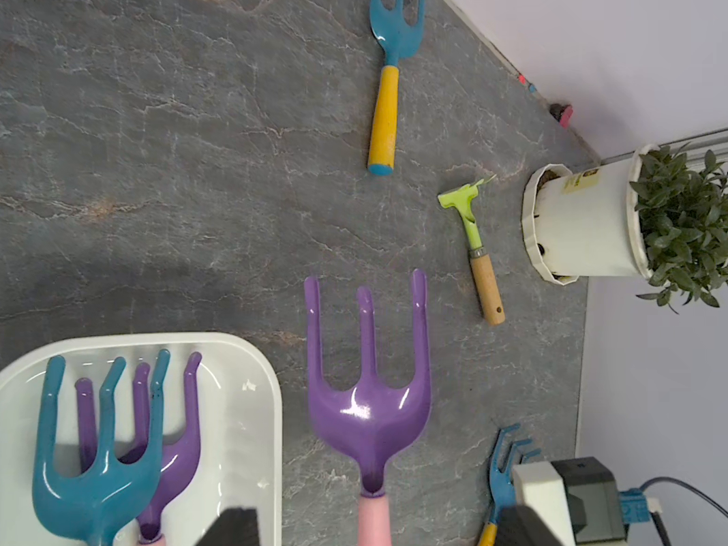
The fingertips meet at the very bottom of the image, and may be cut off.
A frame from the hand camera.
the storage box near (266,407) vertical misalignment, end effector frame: down: 12.8 centimetres
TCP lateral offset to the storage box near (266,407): left: 6.9 centimetres
